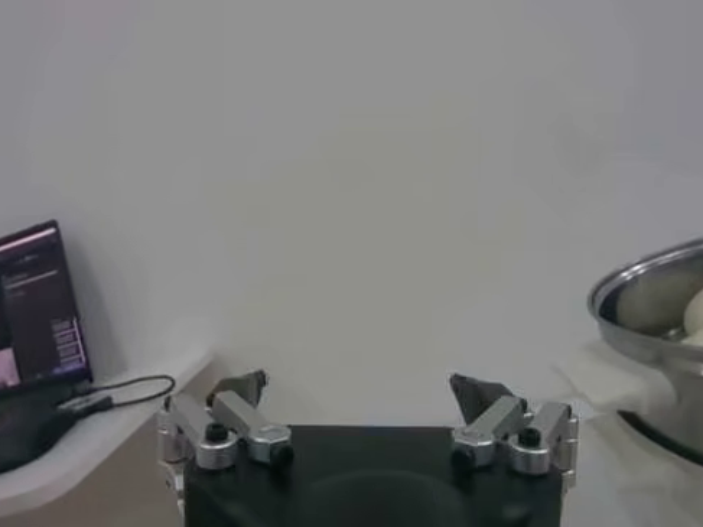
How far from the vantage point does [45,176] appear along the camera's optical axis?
71.2 centimetres

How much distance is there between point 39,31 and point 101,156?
211 millimetres

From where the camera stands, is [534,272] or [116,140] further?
[116,140]

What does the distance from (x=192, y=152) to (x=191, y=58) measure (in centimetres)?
13.2

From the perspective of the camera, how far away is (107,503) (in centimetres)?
72.9

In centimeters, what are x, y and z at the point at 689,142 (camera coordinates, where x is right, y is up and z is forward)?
(42.4, 15.2, 60.5)

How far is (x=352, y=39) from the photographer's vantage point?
648mm

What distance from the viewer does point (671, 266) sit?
419 millimetres

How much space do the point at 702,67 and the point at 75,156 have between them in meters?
0.859

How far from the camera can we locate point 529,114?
62.8 cm

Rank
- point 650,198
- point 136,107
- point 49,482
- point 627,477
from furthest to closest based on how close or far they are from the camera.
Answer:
point 136,107 > point 650,198 > point 49,482 > point 627,477

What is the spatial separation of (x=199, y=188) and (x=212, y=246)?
8.6 cm

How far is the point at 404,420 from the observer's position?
67.2 centimetres

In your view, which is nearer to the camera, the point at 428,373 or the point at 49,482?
the point at 49,482

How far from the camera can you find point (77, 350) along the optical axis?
2.198ft

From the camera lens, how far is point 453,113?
2.097 ft

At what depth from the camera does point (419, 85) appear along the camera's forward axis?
64.2 cm

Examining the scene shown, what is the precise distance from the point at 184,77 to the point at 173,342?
388mm

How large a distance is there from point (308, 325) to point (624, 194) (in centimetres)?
45.4

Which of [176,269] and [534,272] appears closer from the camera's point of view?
[534,272]

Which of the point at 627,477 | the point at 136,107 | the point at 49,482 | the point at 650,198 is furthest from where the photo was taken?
the point at 136,107

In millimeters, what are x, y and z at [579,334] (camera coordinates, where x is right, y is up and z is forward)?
(303, -94, 638)

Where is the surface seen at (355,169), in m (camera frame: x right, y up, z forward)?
(0.006, 0.129, 0.660)
